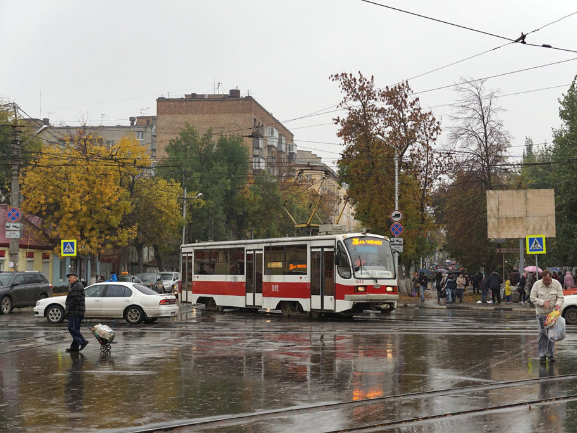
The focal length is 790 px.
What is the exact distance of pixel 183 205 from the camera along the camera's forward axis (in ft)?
208

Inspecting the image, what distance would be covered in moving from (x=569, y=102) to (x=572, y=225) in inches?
817

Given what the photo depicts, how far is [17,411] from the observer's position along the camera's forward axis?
9731 mm

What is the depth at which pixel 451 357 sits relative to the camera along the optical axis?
14959 millimetres

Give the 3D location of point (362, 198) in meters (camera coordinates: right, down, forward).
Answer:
(4.34, -1.08, 46.53)

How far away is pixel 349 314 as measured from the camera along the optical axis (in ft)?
90.6

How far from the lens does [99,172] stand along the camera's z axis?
4866 centimetres

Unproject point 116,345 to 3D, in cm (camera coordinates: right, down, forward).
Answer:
(-396, 296, 1830)

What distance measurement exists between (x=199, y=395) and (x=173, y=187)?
163ft

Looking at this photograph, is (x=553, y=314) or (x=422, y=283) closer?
(x=553, y=314)

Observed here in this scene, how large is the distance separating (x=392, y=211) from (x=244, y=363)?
29838 mm

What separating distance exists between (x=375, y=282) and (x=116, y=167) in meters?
28.9

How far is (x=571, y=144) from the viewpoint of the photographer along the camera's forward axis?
5048cm

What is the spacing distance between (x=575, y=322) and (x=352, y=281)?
286 inches

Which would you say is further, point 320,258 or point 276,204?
point 276,204

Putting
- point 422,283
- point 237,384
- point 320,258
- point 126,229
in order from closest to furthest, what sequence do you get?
point 237,384, point 320,258, point 422,283, point 126,229

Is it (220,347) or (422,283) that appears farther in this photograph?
(422,283)

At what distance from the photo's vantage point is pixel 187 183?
6983 cm

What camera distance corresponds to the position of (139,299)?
25823mm

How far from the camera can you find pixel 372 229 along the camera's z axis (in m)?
47.1

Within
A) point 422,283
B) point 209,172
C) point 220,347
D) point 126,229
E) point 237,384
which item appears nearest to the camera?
point 237,384

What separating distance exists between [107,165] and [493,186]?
2326cm

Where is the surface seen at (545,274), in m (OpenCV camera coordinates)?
(4.66, 1.06, 14.35)
